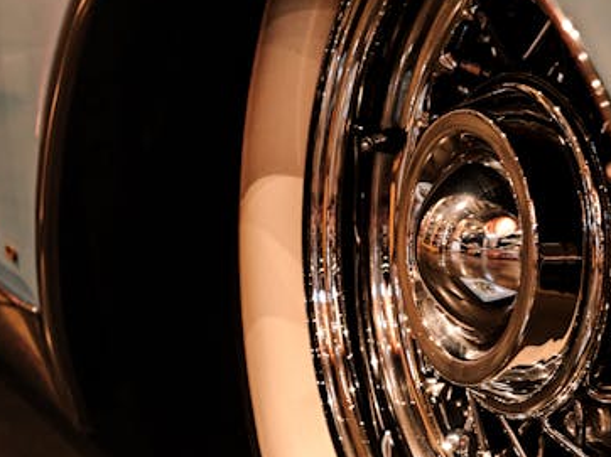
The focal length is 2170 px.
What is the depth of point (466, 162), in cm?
124.4
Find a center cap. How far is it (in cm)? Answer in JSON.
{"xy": [502, 248], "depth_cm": 122.2}
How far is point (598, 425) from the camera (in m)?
1.248
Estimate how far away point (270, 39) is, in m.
1.360
